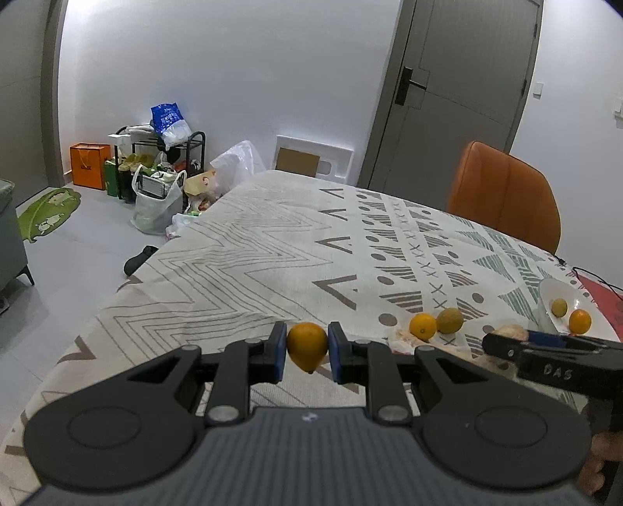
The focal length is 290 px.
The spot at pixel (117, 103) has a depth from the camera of 59.7 in.
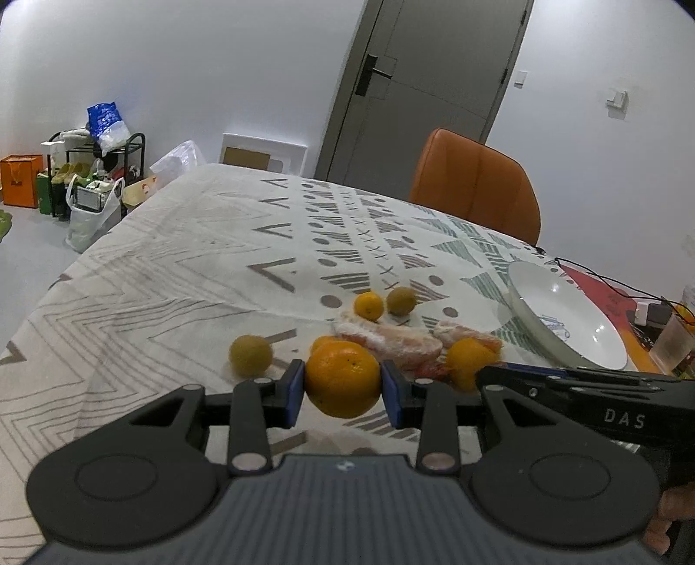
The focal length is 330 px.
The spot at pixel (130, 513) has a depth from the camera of 1.5 in.
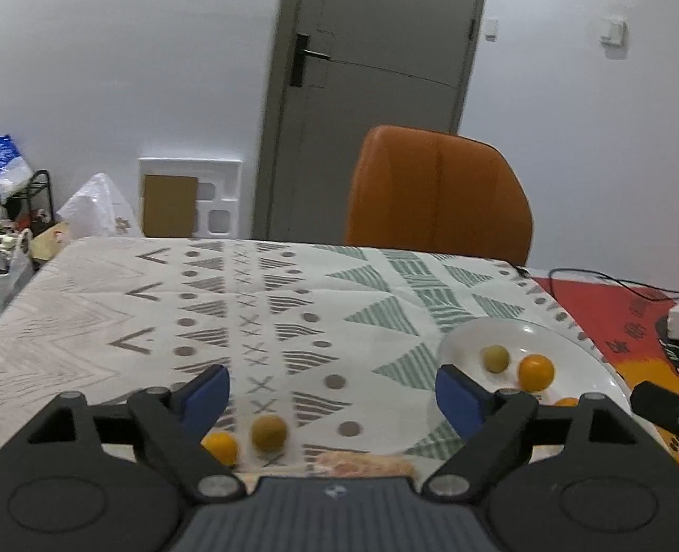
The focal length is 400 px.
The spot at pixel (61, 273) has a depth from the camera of 15.0 in.
